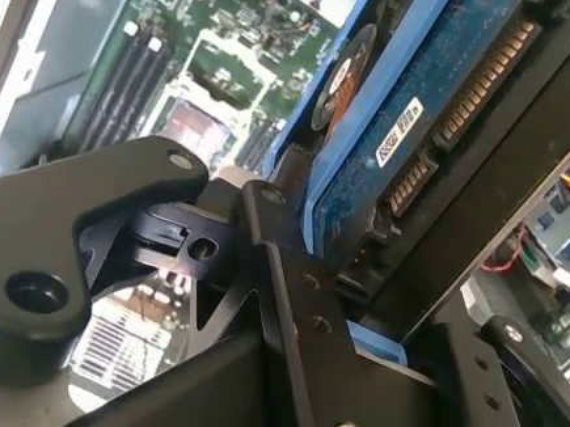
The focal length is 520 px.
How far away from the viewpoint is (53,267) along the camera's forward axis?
73mm

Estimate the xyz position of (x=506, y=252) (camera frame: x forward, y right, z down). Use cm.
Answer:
(39.6, 17.4, 3.0)

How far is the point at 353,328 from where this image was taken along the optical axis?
0.11m

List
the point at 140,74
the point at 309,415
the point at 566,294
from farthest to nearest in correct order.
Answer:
1. the point at 140,74
2. the point at 566,294
3. the point at 309,415

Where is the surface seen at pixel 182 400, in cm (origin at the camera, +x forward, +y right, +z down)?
(6.9, -1.3, 2.5)

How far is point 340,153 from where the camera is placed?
124 millimetres

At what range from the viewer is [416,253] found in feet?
0.33

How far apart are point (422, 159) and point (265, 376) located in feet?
0.16

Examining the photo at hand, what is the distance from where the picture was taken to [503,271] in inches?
16.74

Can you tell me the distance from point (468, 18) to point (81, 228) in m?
0.08

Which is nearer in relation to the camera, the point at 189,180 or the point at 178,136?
the point at 189,180

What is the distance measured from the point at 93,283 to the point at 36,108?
317mm

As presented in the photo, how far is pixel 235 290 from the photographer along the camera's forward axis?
4.03 inches

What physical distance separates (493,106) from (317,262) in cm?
4.3

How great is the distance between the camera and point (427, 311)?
105 mm

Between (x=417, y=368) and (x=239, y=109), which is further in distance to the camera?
(x=239, y=109)

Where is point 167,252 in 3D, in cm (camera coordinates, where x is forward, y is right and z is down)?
(10.8, -2.4, 0.8)

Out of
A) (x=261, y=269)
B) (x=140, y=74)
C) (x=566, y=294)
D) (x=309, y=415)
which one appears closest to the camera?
(x=309, y=415)

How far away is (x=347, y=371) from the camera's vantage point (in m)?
0.08

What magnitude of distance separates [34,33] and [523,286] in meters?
0.38

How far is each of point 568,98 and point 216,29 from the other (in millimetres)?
371

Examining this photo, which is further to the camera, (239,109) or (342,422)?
(239,109)

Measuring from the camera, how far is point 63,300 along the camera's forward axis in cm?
7.1
